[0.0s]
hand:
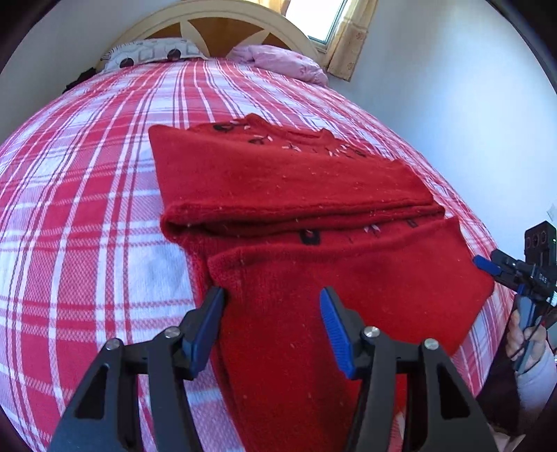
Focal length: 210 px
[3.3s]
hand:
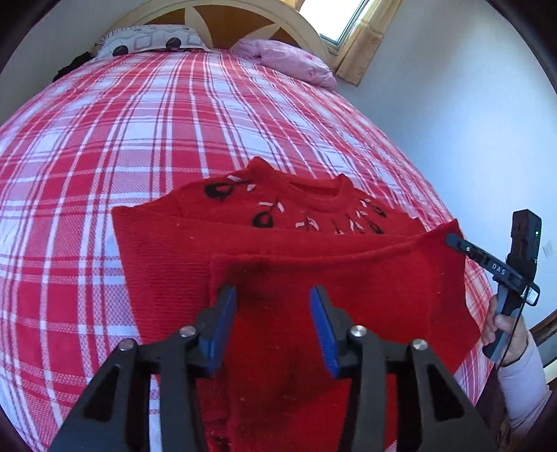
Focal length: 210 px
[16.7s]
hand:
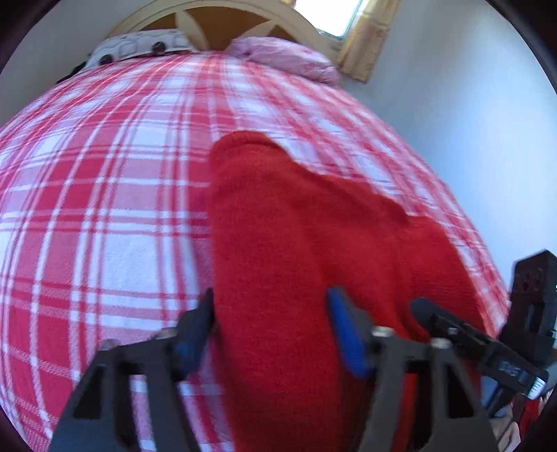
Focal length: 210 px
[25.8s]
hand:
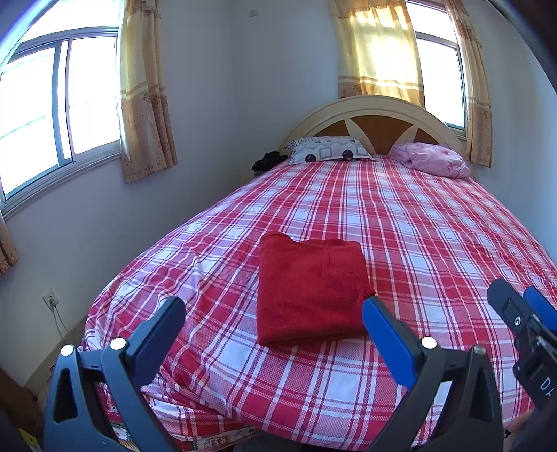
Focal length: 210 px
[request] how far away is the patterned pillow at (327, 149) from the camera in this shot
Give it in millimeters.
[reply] 1363 mm
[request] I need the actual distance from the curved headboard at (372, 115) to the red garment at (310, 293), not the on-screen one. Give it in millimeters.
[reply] 1787 mm
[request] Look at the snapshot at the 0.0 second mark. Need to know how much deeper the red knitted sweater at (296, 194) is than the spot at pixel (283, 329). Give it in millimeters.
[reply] 65 mm
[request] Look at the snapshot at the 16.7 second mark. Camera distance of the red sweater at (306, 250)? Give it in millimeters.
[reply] 119 mm
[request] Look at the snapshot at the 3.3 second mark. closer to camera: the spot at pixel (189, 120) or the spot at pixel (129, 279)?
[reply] the spot at pixel (129, 279)
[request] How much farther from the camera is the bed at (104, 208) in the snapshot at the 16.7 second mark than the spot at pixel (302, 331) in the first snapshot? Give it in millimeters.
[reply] 20 mm
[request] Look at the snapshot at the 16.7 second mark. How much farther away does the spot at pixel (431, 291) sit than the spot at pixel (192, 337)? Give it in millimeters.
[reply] 53 mm
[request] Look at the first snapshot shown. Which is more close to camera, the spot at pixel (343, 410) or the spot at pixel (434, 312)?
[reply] the spot at pixel (343, 410)
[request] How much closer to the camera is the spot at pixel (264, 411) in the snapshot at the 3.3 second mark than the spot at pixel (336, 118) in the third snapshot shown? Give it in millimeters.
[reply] 367 mm
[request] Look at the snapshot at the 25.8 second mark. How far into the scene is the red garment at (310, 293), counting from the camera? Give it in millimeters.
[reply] 331 mm
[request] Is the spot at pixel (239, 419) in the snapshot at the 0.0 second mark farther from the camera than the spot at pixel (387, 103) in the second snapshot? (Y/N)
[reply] N
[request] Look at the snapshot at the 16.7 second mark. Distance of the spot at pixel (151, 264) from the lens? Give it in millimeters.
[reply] 126 mm
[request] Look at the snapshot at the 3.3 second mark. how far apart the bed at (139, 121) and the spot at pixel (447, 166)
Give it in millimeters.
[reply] 1799 mm
